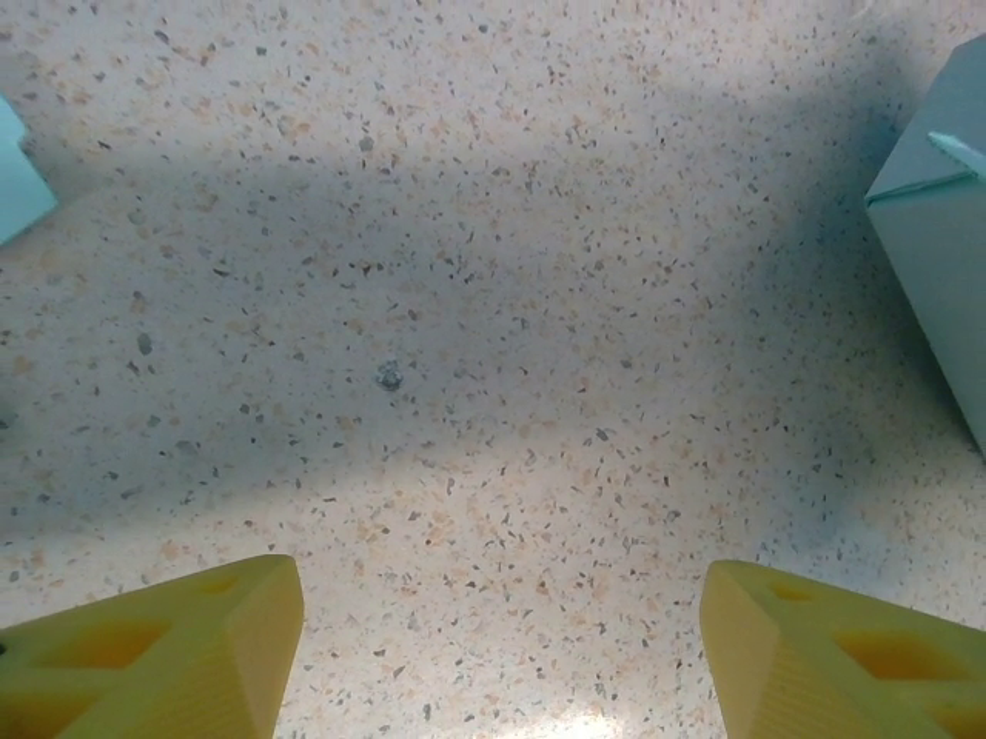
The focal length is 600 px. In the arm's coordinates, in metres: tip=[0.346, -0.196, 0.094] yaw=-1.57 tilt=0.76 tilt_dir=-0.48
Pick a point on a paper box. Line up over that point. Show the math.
Paper box: pixel (926, 199)
Going straight down, the gripper lands at: (384, 539)
Gap right in the picture ≈ 0.162 m
Gap up in the picture ≈ 0.108 m
Picture right, in the arm's axes = (cos(yaw), sin(yaw)) = (cos(-1.57), sin(-1.57)) = (0.001, -1.000)
Picture up, in the arm's axes = (-sin(yaw), cos(yaw)) = (1.000, 0.001)
Move = gap right × picture right + gap up × picture up = 0.162 × (0.001, -1.000) + 0.108 × (1.000, 0.001) = (0.108, -0.162) m
New position = tip + move = (0.346, -0.196) + (0.108, -0.162) = (0.454, -0.358) m
Length of the move = √(0.108² + (-0.162)²) = 0.195 m
Lined up already (within 0.02 m)? 0.195 ≥ 0.02, so no
